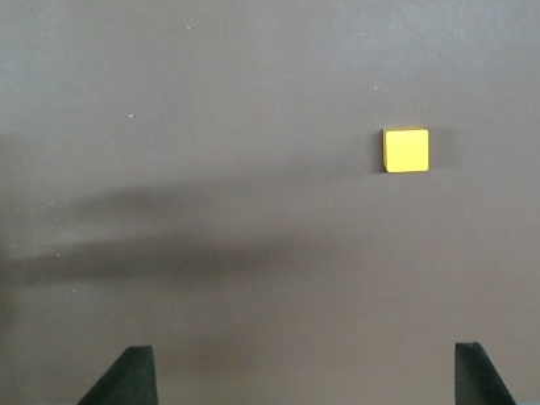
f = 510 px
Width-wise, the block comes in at 5.6 centimetres.
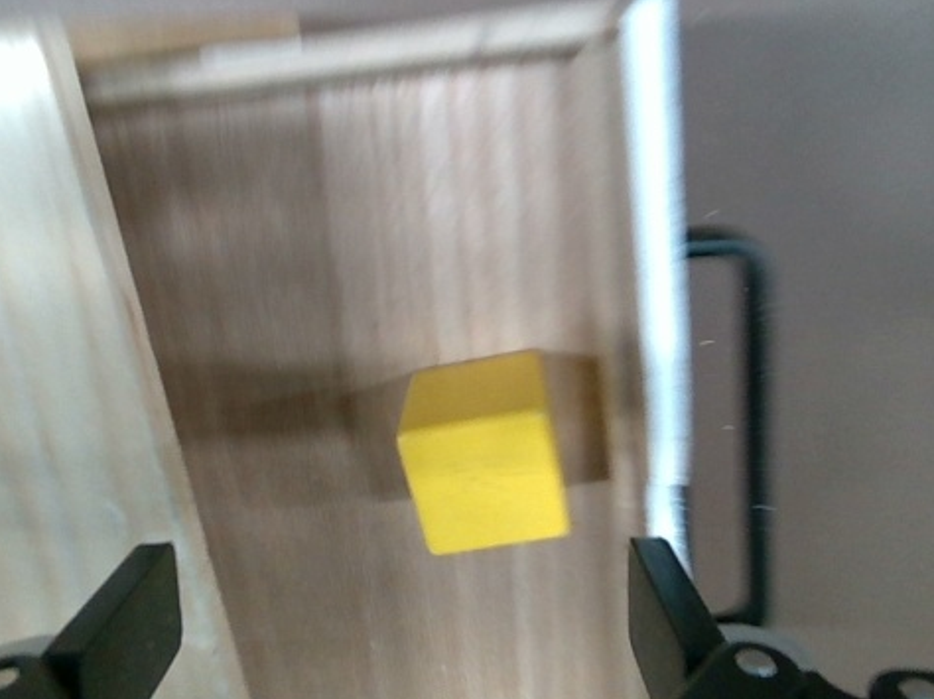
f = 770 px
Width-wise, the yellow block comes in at 5.1 centimetres.
